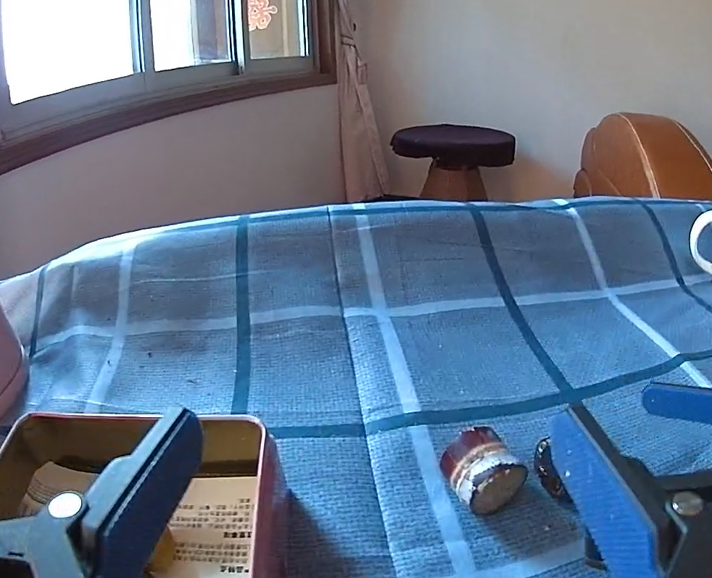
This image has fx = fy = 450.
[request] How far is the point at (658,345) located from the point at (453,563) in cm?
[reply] 24 cm.
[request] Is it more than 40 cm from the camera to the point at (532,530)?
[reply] Nope.
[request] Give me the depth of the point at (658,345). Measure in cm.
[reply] 28 cm.
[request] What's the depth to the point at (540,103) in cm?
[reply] 209 cm.
